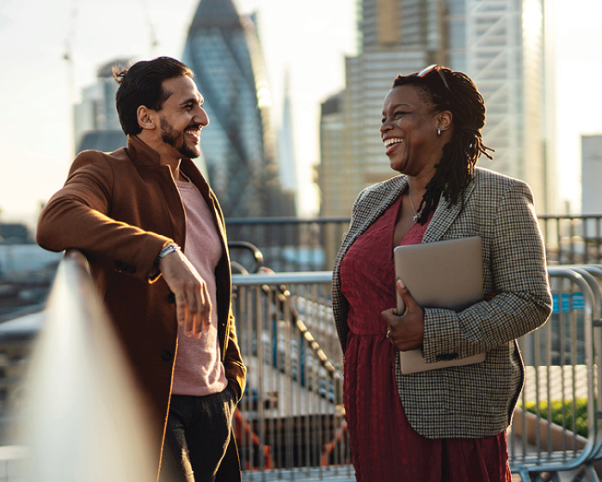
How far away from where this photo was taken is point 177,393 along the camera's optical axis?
182cm

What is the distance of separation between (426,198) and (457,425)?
789 millimetres

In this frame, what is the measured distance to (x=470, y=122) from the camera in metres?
2.11

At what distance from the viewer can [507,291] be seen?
6.03 ft

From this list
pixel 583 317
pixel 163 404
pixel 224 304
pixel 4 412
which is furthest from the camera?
pixel 583 317

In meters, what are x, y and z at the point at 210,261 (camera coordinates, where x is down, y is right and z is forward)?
(0.07, -0.32, 2.00)

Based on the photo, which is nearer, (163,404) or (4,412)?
(4,412)

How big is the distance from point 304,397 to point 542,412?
5.47ft

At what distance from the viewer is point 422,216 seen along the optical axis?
2.06m

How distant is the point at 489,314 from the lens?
181 centimetres

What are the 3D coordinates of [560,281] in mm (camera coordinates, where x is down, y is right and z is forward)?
(266, 1686, 3695)

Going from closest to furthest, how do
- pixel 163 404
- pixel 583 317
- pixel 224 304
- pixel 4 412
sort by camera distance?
pixel 4 412
pixel 163 404
pixel 224 304
pixel 583 317

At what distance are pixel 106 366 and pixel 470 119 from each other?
1.56 metres

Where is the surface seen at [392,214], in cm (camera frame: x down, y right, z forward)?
(-10, 35, 220)

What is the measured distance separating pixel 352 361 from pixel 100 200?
1.06 metres

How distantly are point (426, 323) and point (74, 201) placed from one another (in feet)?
3.67

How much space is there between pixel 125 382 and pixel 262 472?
2495mm

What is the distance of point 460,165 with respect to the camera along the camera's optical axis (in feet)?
6.62

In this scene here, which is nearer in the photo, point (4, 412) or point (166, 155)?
point (4, 412)

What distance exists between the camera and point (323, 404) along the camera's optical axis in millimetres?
3979

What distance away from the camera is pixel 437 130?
2098 mm

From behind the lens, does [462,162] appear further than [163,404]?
Yes

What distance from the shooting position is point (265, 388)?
3.87 metres
